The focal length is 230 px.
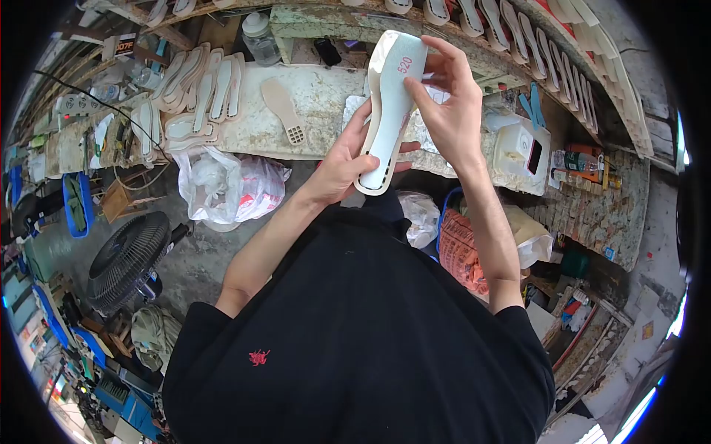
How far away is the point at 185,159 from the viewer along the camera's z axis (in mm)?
630

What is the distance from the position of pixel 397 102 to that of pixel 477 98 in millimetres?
104

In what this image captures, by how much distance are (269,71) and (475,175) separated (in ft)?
2.190

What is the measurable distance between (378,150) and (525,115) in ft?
3.088

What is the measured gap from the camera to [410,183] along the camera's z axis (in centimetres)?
145.6

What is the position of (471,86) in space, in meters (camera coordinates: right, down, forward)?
(0.128, -0.142, 0.179)

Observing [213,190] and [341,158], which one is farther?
[213,190]

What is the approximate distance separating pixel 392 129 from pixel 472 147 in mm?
108

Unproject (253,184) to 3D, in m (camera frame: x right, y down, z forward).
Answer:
(-0.405, -0.171, 0.925)

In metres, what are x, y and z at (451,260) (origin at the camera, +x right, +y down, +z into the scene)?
(0.640, 0.223, 1.292)

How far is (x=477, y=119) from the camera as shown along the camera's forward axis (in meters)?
0.203

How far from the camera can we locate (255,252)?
1.129 feet

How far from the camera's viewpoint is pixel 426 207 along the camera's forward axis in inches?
54.98

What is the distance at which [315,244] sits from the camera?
1.111 ft

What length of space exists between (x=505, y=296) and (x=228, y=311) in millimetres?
436

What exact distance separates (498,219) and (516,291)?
14.0 cm

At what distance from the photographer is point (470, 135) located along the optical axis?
0.213 m

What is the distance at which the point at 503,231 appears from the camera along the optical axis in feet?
0.916

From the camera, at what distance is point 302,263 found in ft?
0.991
